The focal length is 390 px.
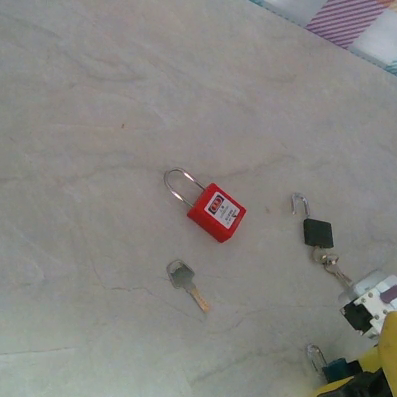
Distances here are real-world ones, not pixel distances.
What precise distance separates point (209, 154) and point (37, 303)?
231 mm

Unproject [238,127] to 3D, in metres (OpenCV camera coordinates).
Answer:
(0.047, -0.085, 0.469)

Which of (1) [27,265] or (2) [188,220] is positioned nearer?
(1) [27,265]

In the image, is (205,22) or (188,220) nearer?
(188,220)

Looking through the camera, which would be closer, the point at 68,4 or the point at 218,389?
the point at 218,389

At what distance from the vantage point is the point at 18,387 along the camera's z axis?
10.55 inches

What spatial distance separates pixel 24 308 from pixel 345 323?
314 mm

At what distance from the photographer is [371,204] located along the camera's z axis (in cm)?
51.8

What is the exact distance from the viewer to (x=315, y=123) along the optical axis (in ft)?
1.763

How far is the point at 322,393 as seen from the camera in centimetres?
33.8

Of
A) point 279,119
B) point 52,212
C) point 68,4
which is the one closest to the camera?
point 52,212

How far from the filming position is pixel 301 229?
445 mm

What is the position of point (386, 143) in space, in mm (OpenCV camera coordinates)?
(279, -82, 592)

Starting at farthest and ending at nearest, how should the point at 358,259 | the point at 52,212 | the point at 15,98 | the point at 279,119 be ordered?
the point at 279,119, the point at 358,259, the point at 15,98, the point at 52,212

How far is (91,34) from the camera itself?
427mm

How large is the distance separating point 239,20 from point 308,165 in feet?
0.784

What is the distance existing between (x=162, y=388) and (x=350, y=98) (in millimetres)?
493

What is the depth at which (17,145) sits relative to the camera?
337mm

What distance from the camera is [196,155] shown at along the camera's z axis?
42.3 cm

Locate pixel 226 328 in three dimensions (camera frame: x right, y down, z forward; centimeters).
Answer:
(2.5, 11.6, 35.6)

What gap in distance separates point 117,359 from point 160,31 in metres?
0.375

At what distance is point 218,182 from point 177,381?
0.197 m

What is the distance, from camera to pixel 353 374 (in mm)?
378
